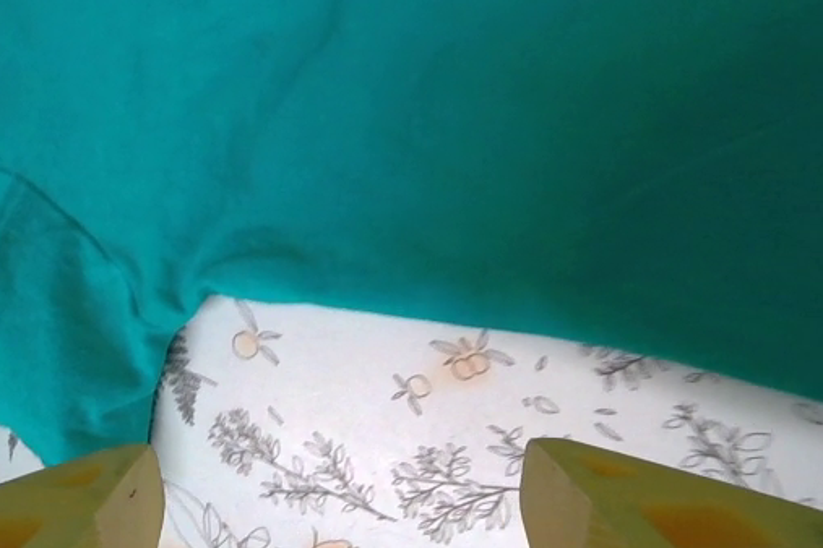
axial distance tip to the teal cloth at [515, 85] = 75 mm
fingertip-to-teal cloth lateral offset = 41 mm to the right
